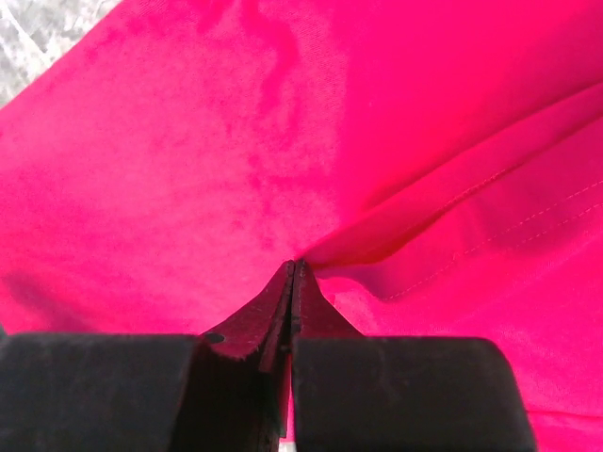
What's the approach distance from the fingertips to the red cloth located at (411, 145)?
About 45 millimeters.
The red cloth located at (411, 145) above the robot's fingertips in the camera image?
Yes.
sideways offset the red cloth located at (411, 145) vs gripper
48 millimeters right.
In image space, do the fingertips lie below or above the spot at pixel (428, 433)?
Above.
